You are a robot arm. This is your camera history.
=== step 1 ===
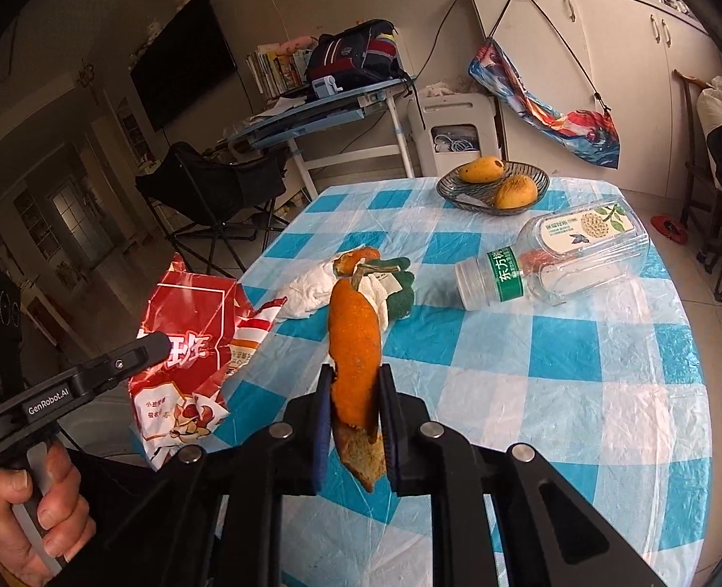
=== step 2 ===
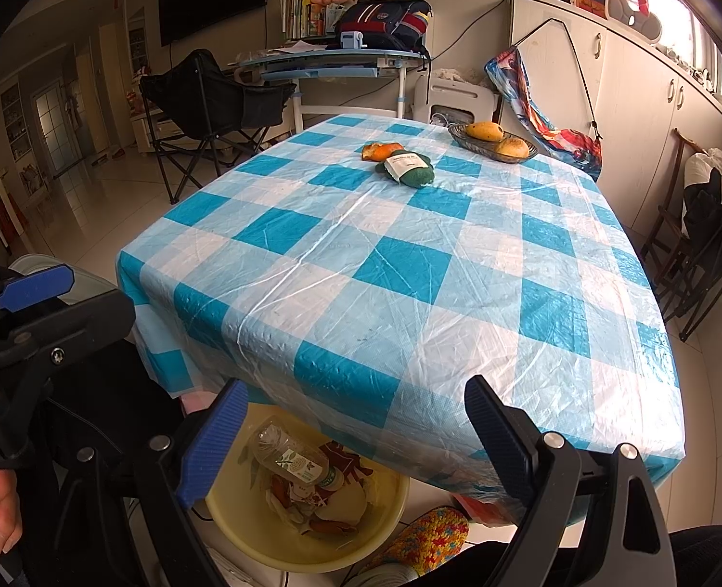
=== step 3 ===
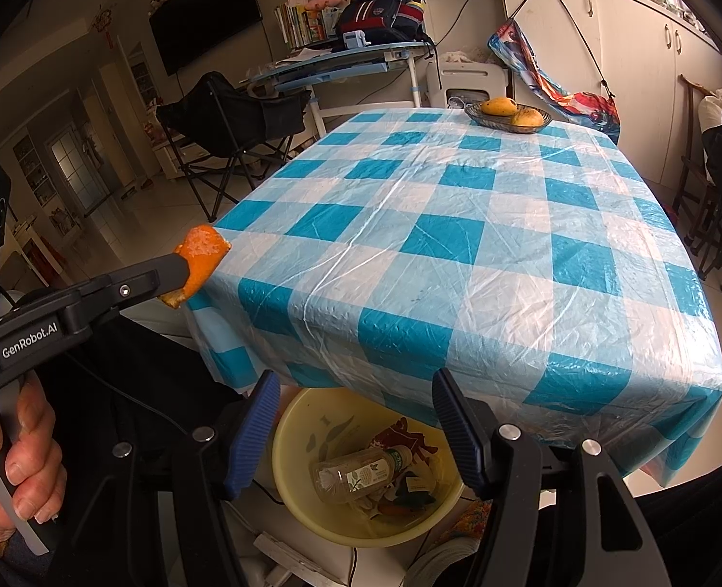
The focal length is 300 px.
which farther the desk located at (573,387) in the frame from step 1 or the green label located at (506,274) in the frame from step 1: The green label.
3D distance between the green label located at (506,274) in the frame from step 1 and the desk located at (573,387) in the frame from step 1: 3.6 inches.
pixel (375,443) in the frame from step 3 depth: 17.2 inches.
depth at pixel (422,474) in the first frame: 2.5 inches.
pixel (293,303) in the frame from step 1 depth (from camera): 11.0 inches.
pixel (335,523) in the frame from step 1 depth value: 5.2 inches.
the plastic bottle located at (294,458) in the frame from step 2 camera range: 12.4 inches.
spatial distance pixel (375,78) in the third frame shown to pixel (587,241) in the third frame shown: 62.1 inches.
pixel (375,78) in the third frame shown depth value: 50.8 inches.
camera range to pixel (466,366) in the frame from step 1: 7.5 inches.
